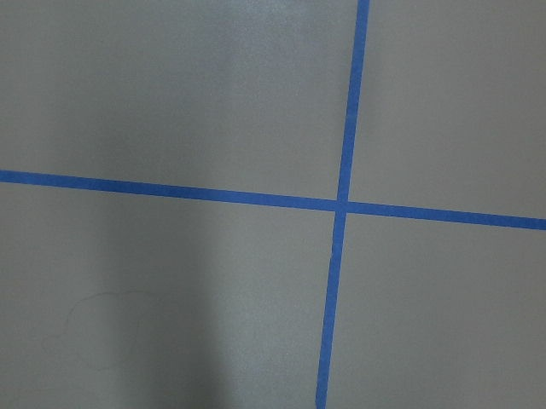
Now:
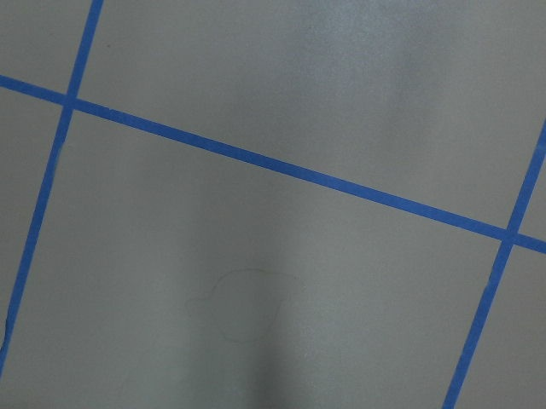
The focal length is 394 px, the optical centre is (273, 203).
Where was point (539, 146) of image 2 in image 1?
[349, 116]
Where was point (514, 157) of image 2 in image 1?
[328, 130]
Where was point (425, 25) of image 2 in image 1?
[214, 19]
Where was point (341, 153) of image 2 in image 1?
[163, 160]
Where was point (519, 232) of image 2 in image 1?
[349, 199]
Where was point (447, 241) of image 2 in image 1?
[285, 223]
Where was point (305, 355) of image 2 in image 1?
[176, 366]
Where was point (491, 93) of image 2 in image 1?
[293, 73]
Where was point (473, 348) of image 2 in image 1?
[333, 319]
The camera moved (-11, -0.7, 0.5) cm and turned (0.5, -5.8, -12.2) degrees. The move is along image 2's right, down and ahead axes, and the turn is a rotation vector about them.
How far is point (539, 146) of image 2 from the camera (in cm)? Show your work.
In image 1: (349, 116)
Lens distortion: small
Without the rotation = (349, 116) rotated by (-0.5, 5.8, 12.2) degrees = (408, 140)
Disparity in x = 408 − 539 = -131 px
Pixels from centre = 408 − 273 = 135 px
Depth = (focal length × move right − pixels from centre × move ahead) ÷ disparity = (394 × (-11) − 135 × 0.5) ÷ (-131) = (-4334 − 67.5) ÷ (-131) = -4401.5 ÷ (-131) = 33.6 cm
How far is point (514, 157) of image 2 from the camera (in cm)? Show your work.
In image 1: (328, 130)
Lens distortion: small
Without the rotation = (328, 130) rotated by (-0.5, 5.8, 12.2) degrees = (383, 150)
Disparity in x = 383 − 514 = -131 px
Pixels from centre = 383 − 273 = 110 px
Depth = (focal length × move right − pixels from centre × move ahead) ÷ disparity = (394 × (-11) − 110 × 0.5) ÷ (-131) = (-4334 − 55) ÷ (-131) = -4389 ÷ (-131) = 33.5 cm
